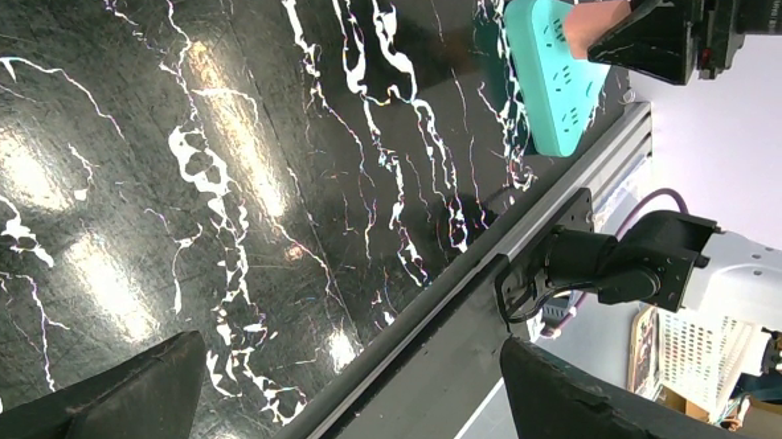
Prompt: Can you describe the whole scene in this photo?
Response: A glossy black surface with white marble-like veins fills much of the view, with bright light reflections on it. Near the top, a dark gripper holds a teal-green object with small dark slots, and the dark fingers of another gripper show at the bottom edge. Beyond the edge of the surface on the right are a white and black piece of robotic equipment, a cable and some clutter.

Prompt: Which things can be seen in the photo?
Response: A black marble-patterned surface, a teal-green slotted object, dark gripper parts, white and black robotic equipment, a cable and some background clutter.

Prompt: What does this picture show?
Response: It shows a robot gripper holding a teal-green object over a black, white-veined tabletop, seen from a camera with dark gripper fingers at the bottom of its view.

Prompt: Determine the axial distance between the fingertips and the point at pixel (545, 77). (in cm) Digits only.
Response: 34.8

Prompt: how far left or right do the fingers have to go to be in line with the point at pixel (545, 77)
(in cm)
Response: 16.3 to the right

